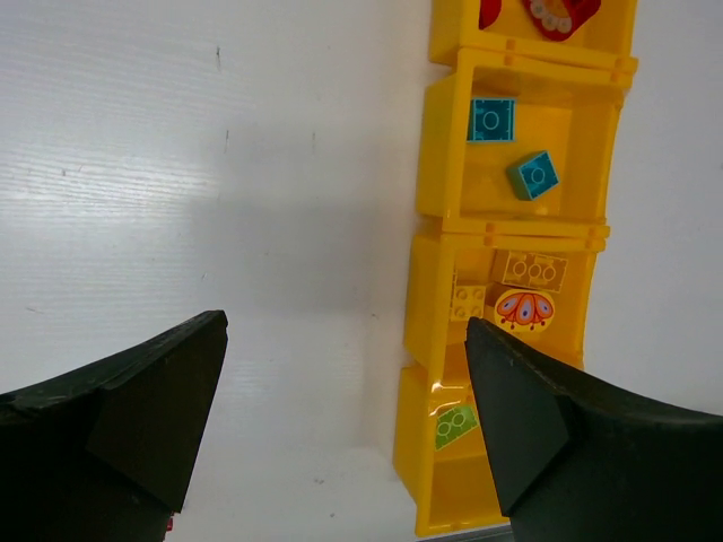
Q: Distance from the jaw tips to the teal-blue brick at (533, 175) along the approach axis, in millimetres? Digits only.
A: 231
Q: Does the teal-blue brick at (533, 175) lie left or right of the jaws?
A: right
